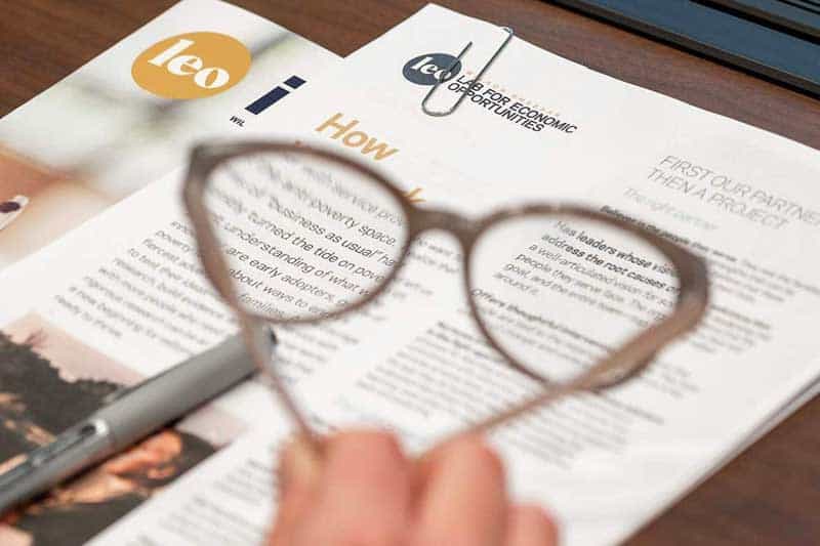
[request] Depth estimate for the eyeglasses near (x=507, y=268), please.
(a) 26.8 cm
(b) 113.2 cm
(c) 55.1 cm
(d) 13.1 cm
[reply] (c)
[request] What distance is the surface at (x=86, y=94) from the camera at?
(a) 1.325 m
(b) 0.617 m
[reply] (b)
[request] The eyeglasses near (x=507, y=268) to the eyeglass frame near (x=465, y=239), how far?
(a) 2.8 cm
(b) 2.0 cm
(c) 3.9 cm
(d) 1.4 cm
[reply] (c)
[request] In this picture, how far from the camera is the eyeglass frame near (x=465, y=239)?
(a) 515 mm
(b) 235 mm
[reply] (a)
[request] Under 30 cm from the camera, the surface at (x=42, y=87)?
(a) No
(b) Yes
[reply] (a)
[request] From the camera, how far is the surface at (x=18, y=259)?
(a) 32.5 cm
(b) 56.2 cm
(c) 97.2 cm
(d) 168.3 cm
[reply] (b)
